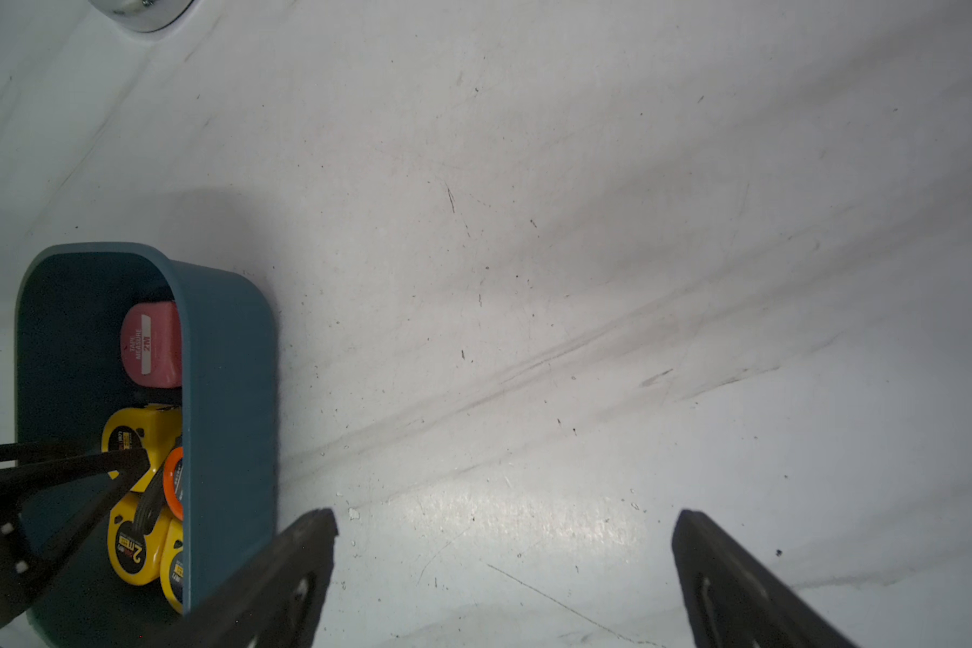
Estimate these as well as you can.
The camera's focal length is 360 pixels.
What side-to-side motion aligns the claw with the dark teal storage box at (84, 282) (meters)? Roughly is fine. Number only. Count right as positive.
-0.29
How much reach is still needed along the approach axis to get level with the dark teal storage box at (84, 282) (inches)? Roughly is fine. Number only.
7
